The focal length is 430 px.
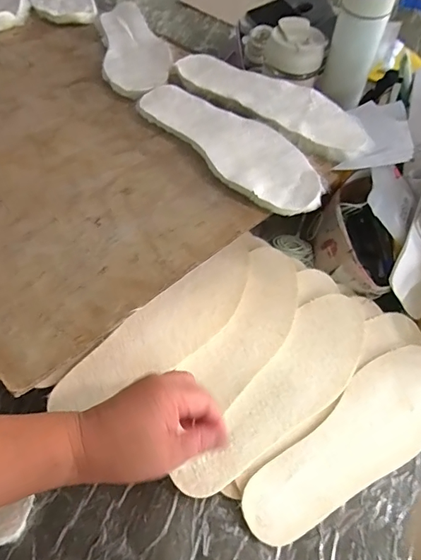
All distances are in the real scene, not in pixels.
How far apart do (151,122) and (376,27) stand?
31.2 cm

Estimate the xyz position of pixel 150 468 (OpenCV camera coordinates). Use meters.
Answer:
(-0.044, 0.138, 0.314)

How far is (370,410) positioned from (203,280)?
0.224 meters

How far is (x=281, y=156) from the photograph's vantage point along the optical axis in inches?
18.98

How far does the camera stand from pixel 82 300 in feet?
1.239

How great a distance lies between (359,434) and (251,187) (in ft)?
0.909

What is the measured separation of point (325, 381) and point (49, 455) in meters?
0.283

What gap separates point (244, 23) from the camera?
2.445 ft

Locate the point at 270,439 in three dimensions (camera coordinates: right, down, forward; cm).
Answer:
(6.0, 15.7, 42.6)

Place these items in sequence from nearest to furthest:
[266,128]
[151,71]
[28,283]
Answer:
[28,283] < [266,128] < [151,71]

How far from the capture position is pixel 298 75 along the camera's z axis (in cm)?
60.7

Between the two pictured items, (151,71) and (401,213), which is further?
(151,71)

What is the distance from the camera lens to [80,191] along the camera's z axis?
1.530 ft

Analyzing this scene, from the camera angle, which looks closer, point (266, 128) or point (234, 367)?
point (234, 367)

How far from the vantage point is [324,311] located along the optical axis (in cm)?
49.7

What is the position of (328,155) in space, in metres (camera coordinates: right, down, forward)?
(0.134, -0.142, 0.491)

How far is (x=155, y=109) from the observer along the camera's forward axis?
541mm

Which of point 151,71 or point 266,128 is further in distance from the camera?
point 151,71

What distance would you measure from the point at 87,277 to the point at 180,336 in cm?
11.3

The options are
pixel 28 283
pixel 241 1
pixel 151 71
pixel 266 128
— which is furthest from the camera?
pixel 241 1

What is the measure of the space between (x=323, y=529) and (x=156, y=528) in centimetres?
15.5

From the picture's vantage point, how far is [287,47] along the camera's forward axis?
58.2 cm

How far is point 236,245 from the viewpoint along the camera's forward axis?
50.7cm
